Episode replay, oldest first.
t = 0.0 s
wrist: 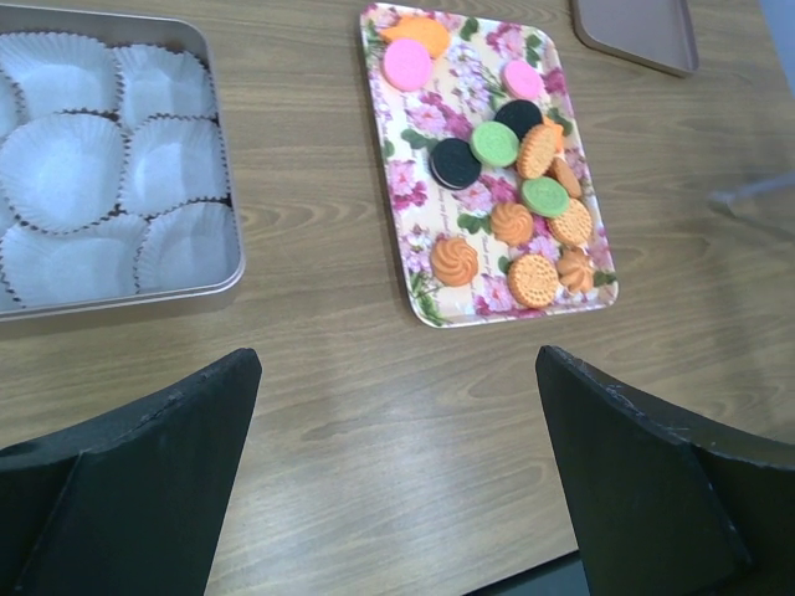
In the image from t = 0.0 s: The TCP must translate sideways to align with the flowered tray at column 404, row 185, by 0.5 centimetres to the right.
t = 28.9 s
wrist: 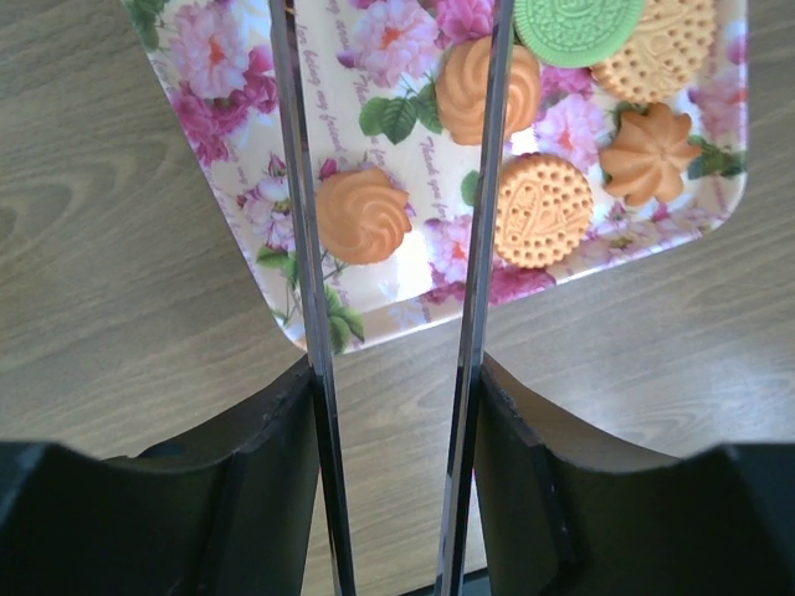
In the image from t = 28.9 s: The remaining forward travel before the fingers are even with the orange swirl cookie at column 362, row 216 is 7.1 centimetres.
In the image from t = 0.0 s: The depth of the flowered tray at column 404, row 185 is 41.0 centimetres.
